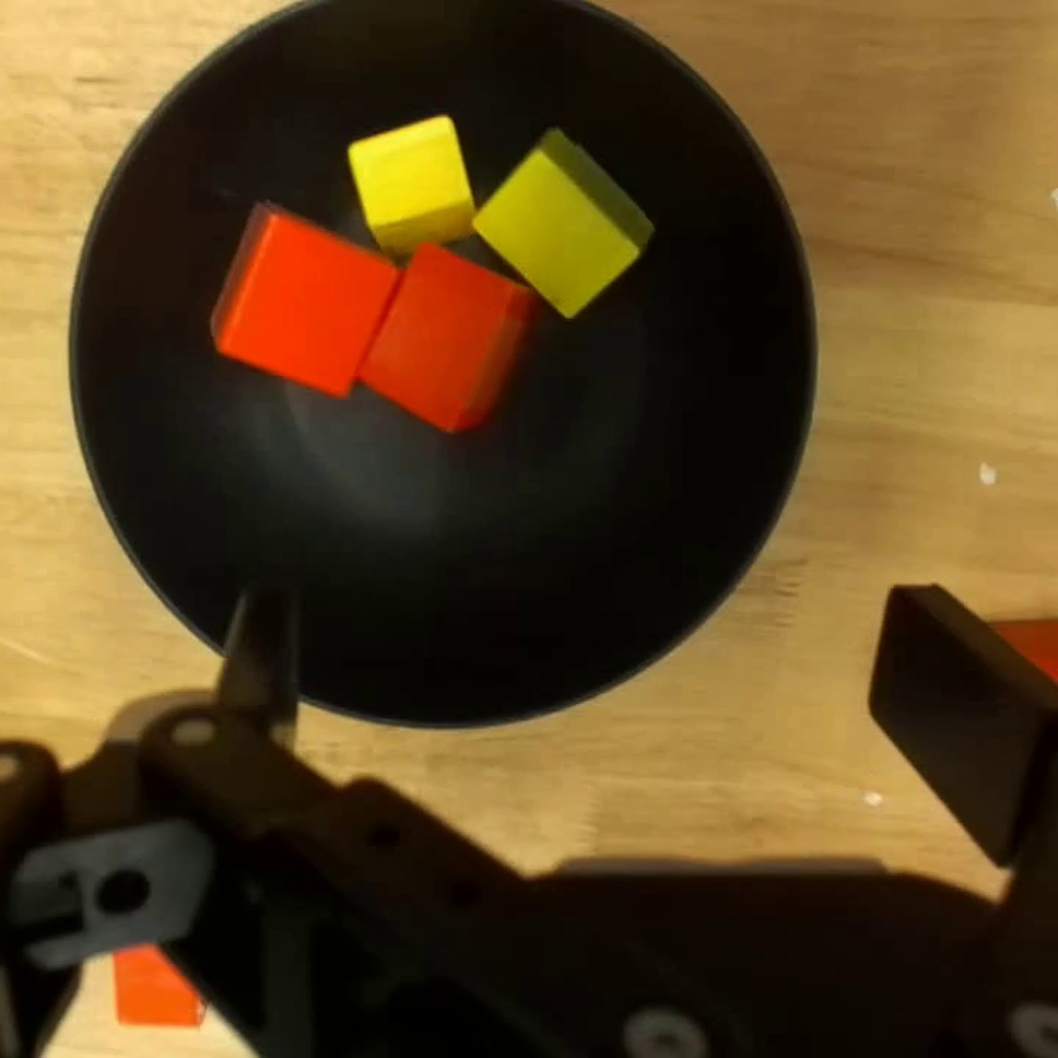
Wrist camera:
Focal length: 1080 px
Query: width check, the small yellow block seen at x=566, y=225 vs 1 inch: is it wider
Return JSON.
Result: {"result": true}
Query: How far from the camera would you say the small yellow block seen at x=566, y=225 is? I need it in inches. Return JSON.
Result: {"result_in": 11}
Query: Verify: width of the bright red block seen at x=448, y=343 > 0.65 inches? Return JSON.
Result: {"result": true}
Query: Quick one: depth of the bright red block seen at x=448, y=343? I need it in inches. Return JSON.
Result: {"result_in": 11}
